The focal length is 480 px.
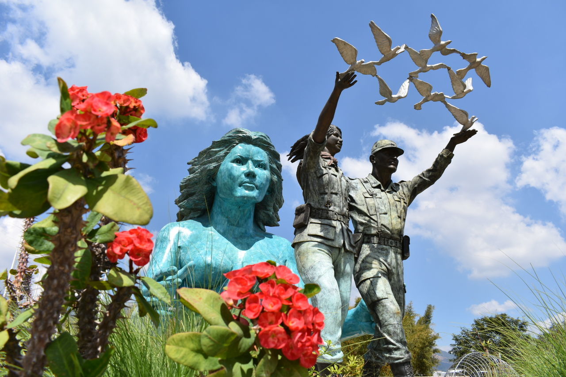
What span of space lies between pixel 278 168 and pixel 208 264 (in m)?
1.21

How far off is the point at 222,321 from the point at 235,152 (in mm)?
3012

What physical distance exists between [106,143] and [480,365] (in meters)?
4.88

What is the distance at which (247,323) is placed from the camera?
141 centimetres

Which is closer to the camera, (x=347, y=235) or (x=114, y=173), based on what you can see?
(x=114, y=173)

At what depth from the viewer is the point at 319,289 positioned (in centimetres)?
152

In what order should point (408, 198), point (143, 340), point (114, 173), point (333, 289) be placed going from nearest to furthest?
point (114, 173) → point (143, 340) → point (333, 289) → point (408, 198)

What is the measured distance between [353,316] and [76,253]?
338cm

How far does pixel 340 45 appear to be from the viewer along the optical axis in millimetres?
3578

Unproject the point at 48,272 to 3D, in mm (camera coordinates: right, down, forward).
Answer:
(-607, 217, 1249)

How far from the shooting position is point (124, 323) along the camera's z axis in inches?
83.9

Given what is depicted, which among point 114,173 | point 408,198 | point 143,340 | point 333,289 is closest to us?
point 114,173

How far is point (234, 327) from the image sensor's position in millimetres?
1346

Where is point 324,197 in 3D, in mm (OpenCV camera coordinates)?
(352, 79, 4109)

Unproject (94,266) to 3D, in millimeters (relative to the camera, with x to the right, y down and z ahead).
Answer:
(-610, 252, 1559)

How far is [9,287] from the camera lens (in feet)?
11.9

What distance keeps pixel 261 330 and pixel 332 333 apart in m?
2.37

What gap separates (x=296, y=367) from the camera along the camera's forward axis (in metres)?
1.41

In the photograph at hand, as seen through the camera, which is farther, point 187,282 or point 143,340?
point 187,282

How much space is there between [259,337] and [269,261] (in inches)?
10.1

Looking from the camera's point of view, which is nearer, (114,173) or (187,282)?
(114,173)

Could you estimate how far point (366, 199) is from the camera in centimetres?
452

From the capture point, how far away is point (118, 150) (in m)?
1.66
